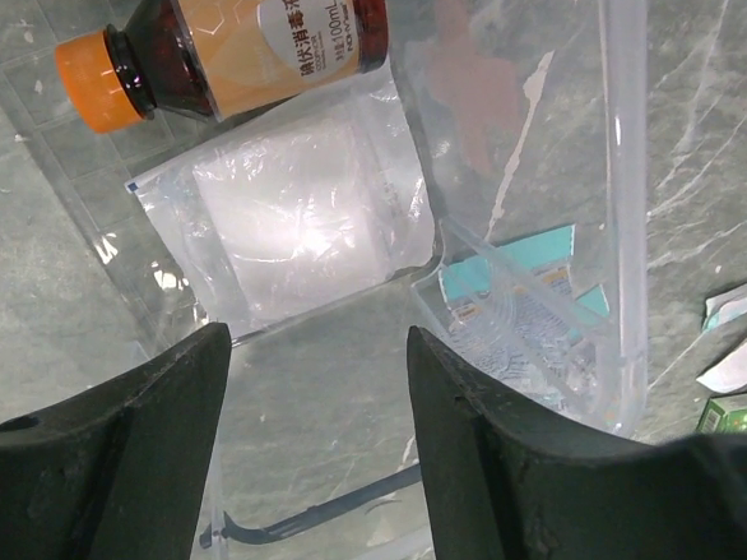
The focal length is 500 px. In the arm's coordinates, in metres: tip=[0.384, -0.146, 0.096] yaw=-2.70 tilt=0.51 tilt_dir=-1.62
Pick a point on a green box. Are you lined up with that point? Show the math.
Green box: at (725, 412)
Spot straight below the gripper: (302, 253)
Error right in the image ≈ 0.288 m
Error up in the image ≈ -0.148 m
Image right, in the arm's axes = (cos(yaw), sin(yaw)) = (cos(-2.70), sin(-2.70)) = (-0.904, -0.427)
Image up, in the arm's axes = (-sin(yaw), cos(yaw)) = (0.427, -0.904)
Move = error right × image right + error up × image up = 0.288 × (-0.904, -0.427) + (-0.148) × (0.427, -0.904) = (-0.324, 0.011) m
Goal = tip + move = (0.384, -0.146) + (-0.324, 0.011) = (0.060, -0.135) m
Length of the move = √((-0.324)² + 0.011²) = 0.324 m
Lined up (within 0.02 m)? 0.324 ≥ 0.02, so no
